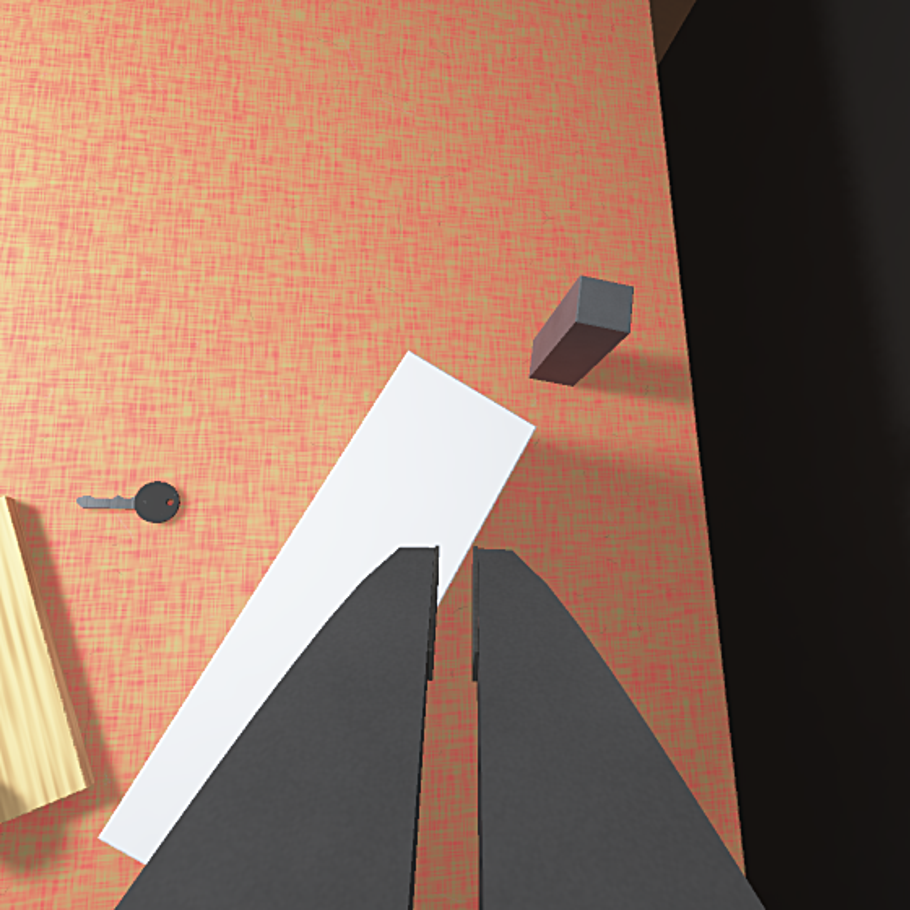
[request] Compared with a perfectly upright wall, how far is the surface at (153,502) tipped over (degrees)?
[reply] 90 deg
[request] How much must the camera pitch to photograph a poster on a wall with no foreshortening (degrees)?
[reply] 74 deg
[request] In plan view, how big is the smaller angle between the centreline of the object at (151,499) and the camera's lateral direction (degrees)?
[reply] 9 deg
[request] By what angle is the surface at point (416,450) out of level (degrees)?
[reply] 0 deg
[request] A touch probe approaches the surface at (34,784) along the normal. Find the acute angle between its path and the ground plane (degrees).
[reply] 90 deg
